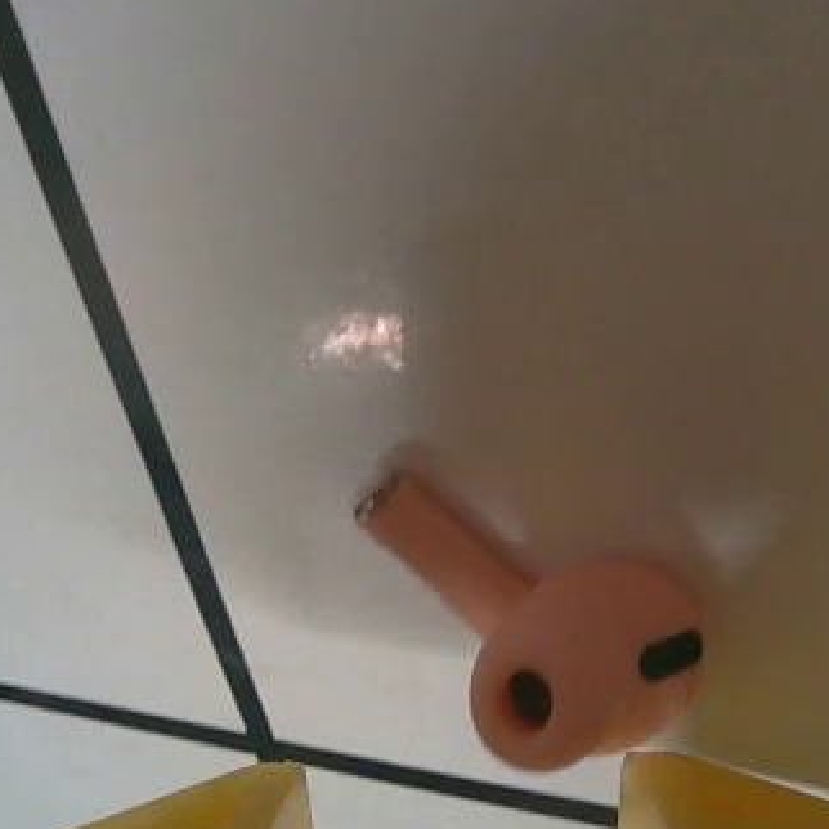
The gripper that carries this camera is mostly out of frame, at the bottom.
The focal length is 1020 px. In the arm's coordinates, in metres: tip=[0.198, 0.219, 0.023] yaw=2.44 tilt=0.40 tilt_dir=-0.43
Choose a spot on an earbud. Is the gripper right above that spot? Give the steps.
Earbud: at (590, 647)
Going straight down, the gripper lands at: (510, 707)
Error right in the picture ~ 0.010 m
Error up in the picture ~ 0.021 m
Picture right, in the arm's axes = (cos(yaw), sin(yaw)) = (cos(2.44), sin(2.44)) = (-0.764, 0.645)
Picture up, in the arm's axes = (-sin(yaw), cos(yaw)) = (-0.645, -0.764)
Move = error right * picture right + error up * picture up = 0.010 * (-0.764, 0.645) + 0.021 * (-0.645, -0.764) = (-0.021, -0.010) m
New position = tip + move = (0.198, 0.219) + (-0.021, -0.010) = (0.177, 0.209) m
Distance to move = sqrt((-0.021)**2 + (-0.010)**2) = 0.023 m
Lined up (within 0.02 m)? 0.023 >= 0.02, so no
